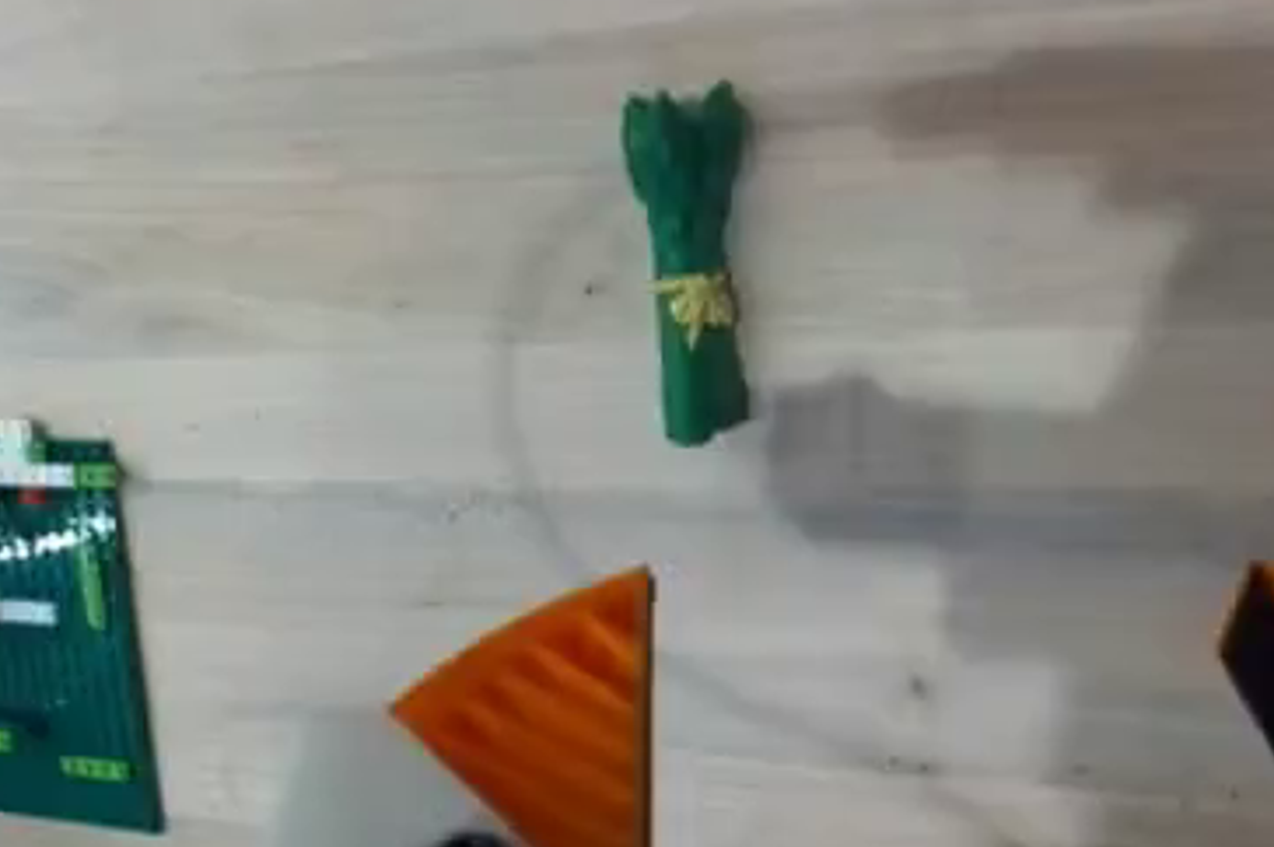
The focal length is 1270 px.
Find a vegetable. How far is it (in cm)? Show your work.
Location: (691, 260)
Endpoints: (683, 100), (688, 446)
Apparent size = √((688 - 683)² + (446 - 100)²) = 346 px
True size ≈ 9.7 cm
Depth = focal length · true size / apparent size = 1270 · 9.7 / 346 = 35.6 cm
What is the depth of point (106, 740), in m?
0.52
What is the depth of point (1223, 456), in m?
0.35
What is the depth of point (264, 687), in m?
0.49
